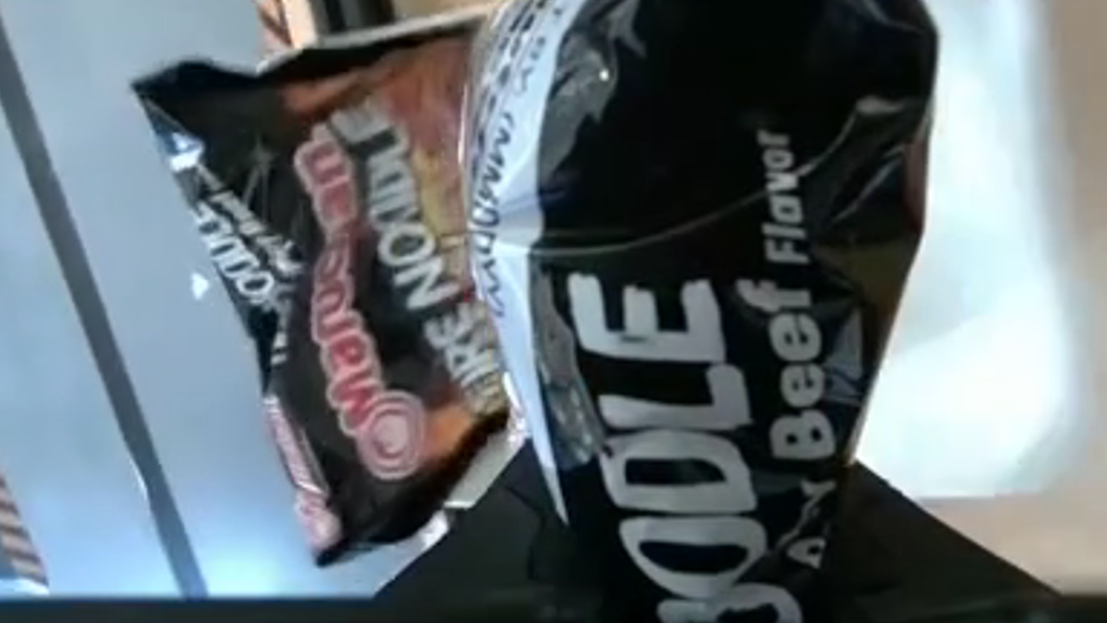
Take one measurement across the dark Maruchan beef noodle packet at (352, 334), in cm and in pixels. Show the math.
True size ≈ 12.9 cm
Edges: (302, 49), (389, 540)
Size in the image = √((389 − 302)² + (540 − 49)²) = 499 px
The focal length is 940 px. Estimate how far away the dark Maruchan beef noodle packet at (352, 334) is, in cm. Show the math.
Depth = focal length × true size / size in the image = 940 × 12.9 / 499 = 24.3 cm
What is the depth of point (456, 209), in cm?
26.6
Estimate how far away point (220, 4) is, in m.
1.416
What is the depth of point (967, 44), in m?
0.253
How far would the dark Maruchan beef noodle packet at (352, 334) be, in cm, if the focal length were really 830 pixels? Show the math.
Depth = focal length × true size / size in the image = 830 × 12.9 / 499 = 21.5 cm
